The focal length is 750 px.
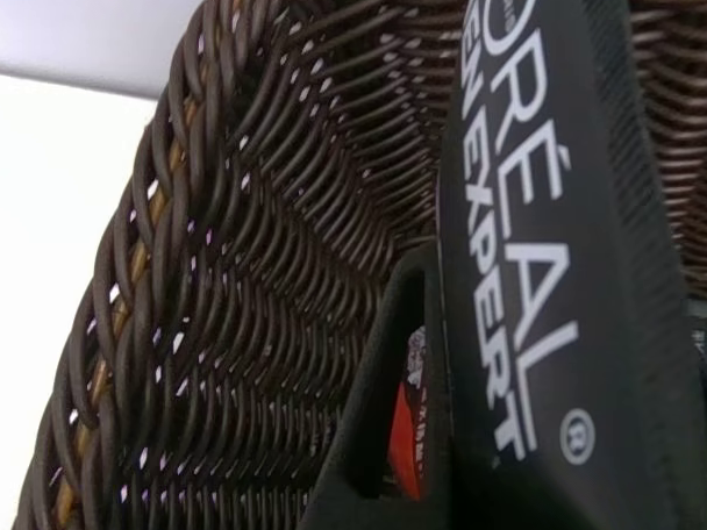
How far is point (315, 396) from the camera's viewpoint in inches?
8.21

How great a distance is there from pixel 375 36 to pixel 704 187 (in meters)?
0.098

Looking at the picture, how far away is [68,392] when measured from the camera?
0.482 feet

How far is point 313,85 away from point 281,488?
102 mm

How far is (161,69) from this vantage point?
279 mm

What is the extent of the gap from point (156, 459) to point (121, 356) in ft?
0.076

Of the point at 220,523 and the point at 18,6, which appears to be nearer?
the point at 220,523

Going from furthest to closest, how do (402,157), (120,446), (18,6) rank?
1. (18,6)
2. (402,157)
3. (120,446)

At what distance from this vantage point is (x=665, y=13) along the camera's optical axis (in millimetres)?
154

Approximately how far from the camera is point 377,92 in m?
0.197

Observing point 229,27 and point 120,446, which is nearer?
point 120,446

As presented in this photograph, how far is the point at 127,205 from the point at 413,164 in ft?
0.300

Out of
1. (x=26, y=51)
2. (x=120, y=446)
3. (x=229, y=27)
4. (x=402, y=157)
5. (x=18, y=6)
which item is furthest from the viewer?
(x=26, y=51)

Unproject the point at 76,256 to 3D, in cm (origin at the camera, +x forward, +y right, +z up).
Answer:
(28.2, -9.7, 0.3)

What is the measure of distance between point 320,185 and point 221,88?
1.73 inches

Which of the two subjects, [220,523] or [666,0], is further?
[220,523]

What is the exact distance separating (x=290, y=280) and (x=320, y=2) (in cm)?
6.7

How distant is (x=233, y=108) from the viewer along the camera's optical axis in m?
0.165

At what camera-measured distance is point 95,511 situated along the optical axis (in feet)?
0.460

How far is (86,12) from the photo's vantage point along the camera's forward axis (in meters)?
0.259

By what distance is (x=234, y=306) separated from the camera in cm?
17.4

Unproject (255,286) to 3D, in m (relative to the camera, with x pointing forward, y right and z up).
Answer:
(0.181, -0.022, -0.005)

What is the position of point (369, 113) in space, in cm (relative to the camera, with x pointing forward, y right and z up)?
(20.3, 0.5, 4.0)
